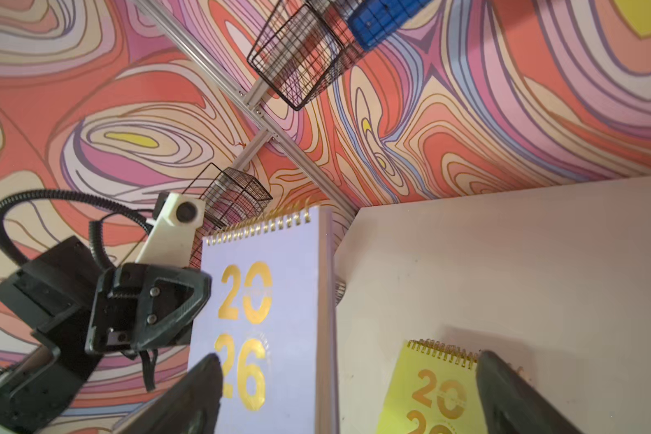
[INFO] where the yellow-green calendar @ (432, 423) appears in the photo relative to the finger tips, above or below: below
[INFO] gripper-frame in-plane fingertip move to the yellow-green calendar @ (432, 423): right: 9.3 centimetres, then down: 26.5 centimetres
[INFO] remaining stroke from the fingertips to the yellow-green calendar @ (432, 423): 12.3 centimetres
